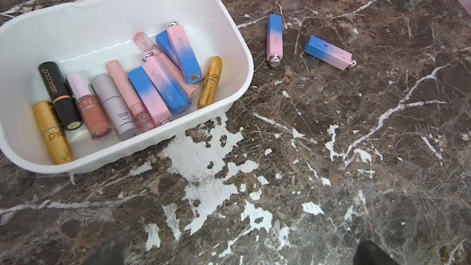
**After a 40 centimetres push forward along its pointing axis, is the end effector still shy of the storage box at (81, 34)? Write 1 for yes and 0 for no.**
0

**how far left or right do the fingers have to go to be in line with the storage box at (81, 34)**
It's 188 millimetres to the left.

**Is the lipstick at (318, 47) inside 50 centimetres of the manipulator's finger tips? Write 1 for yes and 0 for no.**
1

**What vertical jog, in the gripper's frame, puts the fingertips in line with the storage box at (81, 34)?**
It's 36 millimetres up in the gripper's frame.

